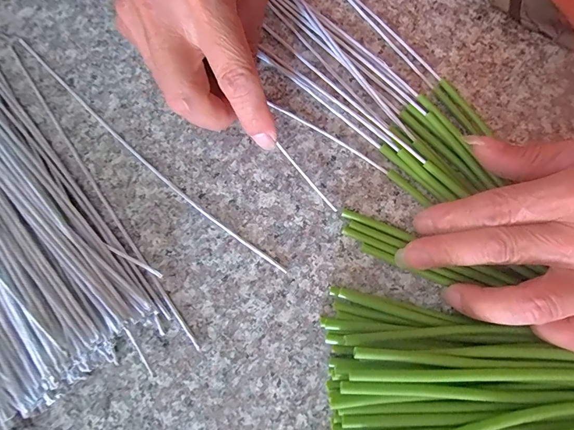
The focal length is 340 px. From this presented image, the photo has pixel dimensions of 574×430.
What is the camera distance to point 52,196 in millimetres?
225

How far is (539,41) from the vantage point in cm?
22.7

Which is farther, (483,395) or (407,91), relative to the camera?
(407,91)

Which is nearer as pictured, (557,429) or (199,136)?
(557,429)

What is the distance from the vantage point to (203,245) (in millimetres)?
219

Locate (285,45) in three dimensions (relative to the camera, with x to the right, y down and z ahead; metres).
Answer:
(0.000, -0.123, 0.246)

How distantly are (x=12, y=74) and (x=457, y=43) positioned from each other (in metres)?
0.32

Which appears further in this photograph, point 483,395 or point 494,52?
point 494,52

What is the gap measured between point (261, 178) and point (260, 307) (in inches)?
3.23

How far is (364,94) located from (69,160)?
202mm

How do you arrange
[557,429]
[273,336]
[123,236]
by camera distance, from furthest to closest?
[123,236] > [273,336] > [557,429]

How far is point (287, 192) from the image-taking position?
8.72 inches

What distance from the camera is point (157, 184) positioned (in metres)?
0.23

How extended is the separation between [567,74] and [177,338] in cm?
31.6

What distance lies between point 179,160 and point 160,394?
14.2cm

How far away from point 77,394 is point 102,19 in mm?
253

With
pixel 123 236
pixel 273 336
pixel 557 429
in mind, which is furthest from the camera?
pixel 123 236

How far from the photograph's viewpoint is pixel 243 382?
0.654 feet

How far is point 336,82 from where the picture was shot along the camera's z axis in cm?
23.6

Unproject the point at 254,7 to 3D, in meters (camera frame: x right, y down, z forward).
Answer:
(-0.017, -0.114, 0.189)

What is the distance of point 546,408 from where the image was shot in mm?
148

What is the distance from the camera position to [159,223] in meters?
0.23

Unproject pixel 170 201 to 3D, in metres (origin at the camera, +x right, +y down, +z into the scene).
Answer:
(-0.074, -0.009, 0.227)
